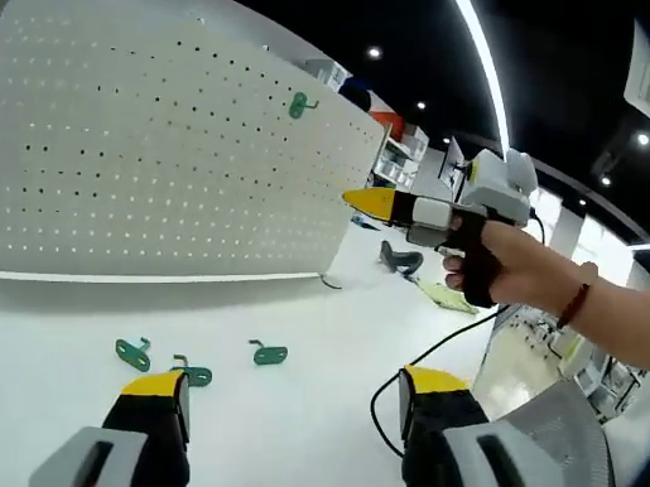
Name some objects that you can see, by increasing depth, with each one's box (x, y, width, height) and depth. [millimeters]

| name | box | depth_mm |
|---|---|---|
| green metal hook | [115, 337, 35, 35] | 217 |
| green metal hook | [170, 355, 42, 32] | 230 |
| green metal hook | [249, 339, 39, 27] | 295 |
| green metal hook | [289, 92, 30, 28] | 373 |
| yellow-green cloth | [417, 280, 61, 34] | 780 |

